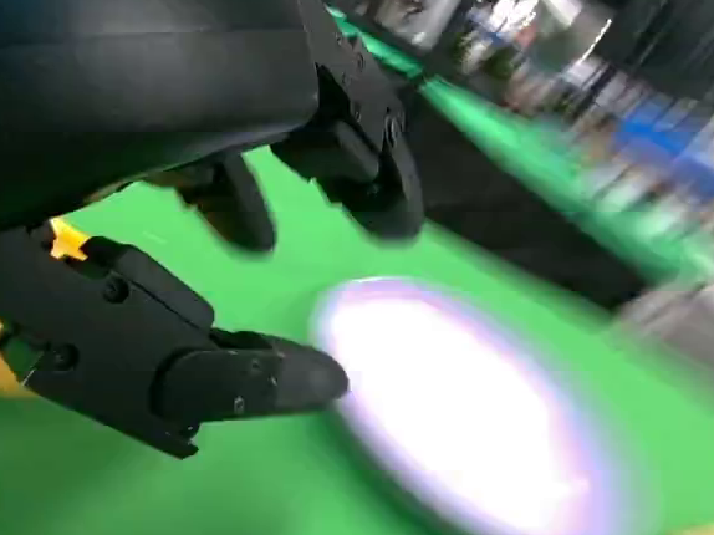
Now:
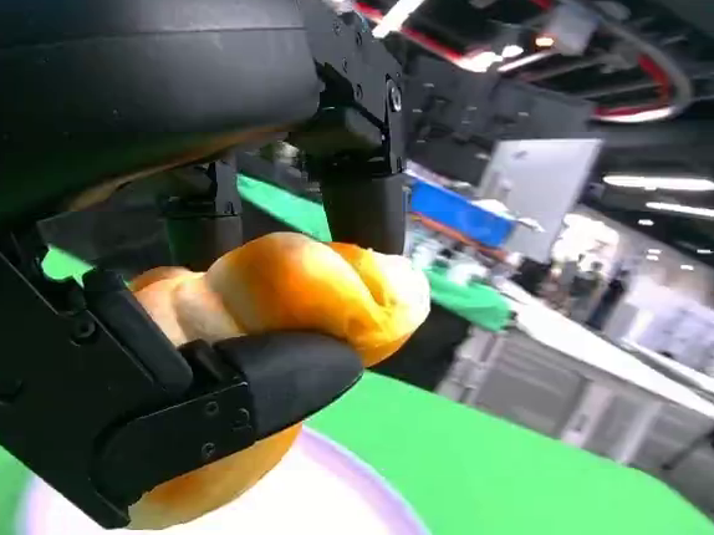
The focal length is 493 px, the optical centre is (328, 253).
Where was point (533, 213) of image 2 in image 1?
out of view
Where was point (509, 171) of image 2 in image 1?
out of view
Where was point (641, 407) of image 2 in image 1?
out of view
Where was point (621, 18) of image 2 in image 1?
out of view
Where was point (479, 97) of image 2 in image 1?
out of view
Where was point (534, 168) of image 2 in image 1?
out of view
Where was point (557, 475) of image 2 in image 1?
out of view
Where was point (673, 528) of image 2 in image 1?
out of view
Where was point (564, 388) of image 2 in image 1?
out of view
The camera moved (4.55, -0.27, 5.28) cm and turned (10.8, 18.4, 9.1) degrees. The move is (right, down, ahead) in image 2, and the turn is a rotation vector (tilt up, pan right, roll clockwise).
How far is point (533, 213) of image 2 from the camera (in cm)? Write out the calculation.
In image 1: out of view, so can't triangulate
Estimated depth ≈ 134.1 cm
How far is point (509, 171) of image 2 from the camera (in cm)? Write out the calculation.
In image 1: out of view, so can't triangulate
Estimated depth ≈ 156.6 cm
